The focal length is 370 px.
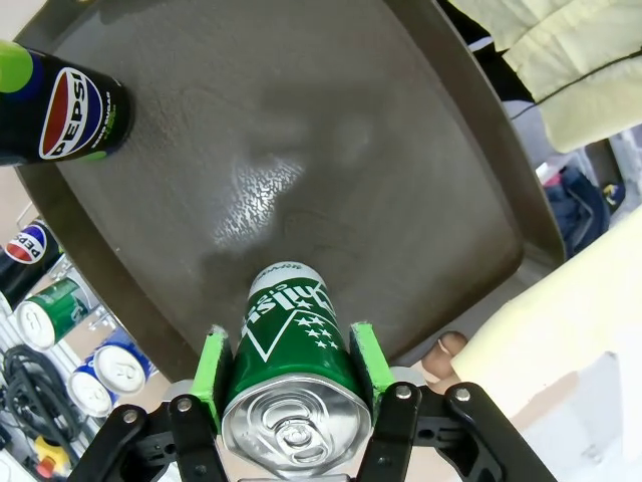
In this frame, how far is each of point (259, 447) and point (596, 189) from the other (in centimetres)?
130.6

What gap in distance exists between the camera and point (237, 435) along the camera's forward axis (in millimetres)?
111

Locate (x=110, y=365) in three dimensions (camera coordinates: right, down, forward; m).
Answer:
(-0.174, 0.097, 0.270)

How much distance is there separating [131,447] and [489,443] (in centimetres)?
9.8

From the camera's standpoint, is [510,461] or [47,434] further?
[47,434]

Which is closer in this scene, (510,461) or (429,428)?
(510,461)

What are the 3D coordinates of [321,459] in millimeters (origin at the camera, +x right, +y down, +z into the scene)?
(2, 70, 111)

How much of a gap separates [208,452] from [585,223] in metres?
1.290

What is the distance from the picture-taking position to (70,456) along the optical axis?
0.553 m

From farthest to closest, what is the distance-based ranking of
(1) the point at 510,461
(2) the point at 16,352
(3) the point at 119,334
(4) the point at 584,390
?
(4) the point at 584,390 > (2) the point at 16,352 > (3) the point at 119,334 > (1) the point at 510,461

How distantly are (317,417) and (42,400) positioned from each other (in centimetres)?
72.0

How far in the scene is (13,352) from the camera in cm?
51.9

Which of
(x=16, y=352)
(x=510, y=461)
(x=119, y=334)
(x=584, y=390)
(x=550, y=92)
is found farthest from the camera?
(x=584, y=390)

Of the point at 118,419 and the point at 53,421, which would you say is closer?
the point at 118,419

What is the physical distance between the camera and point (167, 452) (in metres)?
0.094

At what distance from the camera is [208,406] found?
107 millimetres

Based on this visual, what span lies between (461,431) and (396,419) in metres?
0.021

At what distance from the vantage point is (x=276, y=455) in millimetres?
112

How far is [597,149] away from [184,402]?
1413 millimetres

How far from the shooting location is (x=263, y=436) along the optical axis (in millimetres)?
111

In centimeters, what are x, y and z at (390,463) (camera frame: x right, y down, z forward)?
(1.8, 5.1, 7.7)

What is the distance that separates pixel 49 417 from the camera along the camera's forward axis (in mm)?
531

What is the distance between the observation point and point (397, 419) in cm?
9.2
